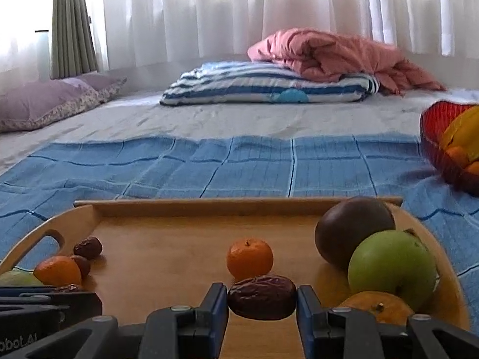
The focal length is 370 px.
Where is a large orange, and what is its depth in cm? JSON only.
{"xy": [251, 257], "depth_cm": 27.9}
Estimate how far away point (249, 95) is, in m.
1.127
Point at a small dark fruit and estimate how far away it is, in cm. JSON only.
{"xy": [267, 297], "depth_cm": 13.8}
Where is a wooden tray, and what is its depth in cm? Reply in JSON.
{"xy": [164, 250], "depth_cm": 33.6}
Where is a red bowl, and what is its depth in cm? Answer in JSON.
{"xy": [438, 116], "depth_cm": 52.5}
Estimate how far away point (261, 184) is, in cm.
48.7
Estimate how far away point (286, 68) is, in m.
1.164
